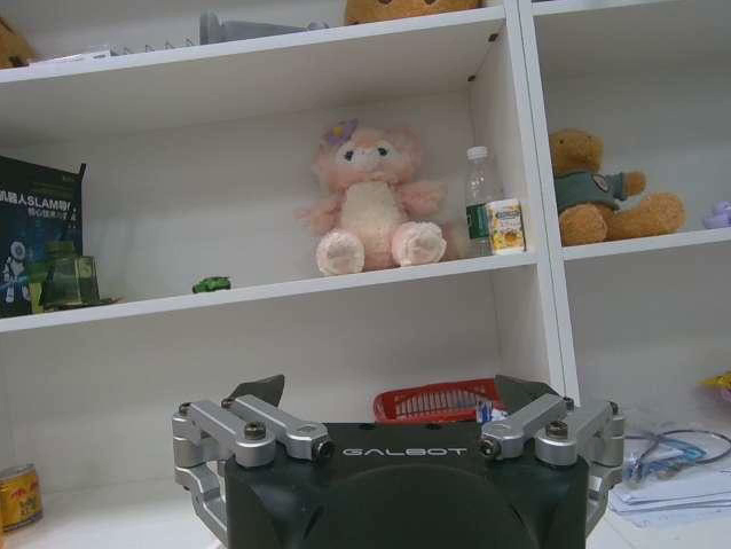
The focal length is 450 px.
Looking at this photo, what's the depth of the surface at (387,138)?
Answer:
0.772 metres from the camera.
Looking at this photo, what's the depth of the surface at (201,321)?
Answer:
0.869 metres from the camera.
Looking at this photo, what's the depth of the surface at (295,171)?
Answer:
0.866 metres from the camera.
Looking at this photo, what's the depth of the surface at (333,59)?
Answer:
0.679 metres from the camera.
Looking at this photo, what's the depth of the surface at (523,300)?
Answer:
0.713 metres from the camera.
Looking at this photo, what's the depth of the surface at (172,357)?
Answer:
0.869 metres from the camera.
